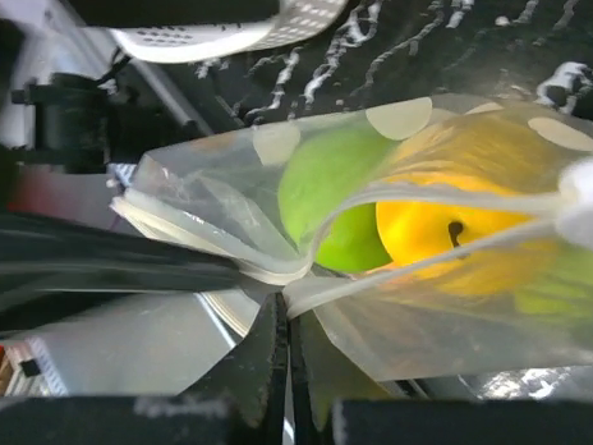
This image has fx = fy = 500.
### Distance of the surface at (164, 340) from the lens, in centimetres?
Looks like 56.7 centimetres.

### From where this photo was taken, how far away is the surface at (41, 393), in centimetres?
Around 77.2 centimetres.

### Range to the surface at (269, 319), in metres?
0.117 metres, roughly.

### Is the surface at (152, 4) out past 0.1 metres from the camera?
Yes.

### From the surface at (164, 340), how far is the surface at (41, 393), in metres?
Roughly 0.349 metres in a straight line.

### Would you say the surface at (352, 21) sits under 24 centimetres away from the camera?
No.

